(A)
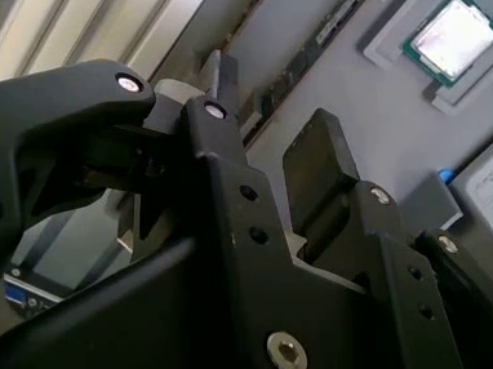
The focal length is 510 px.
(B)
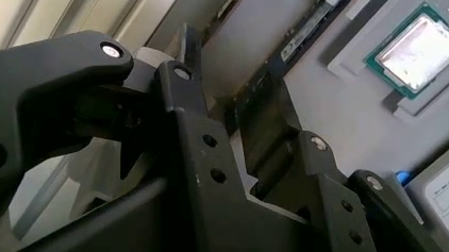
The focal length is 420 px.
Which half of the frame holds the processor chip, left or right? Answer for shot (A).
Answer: right
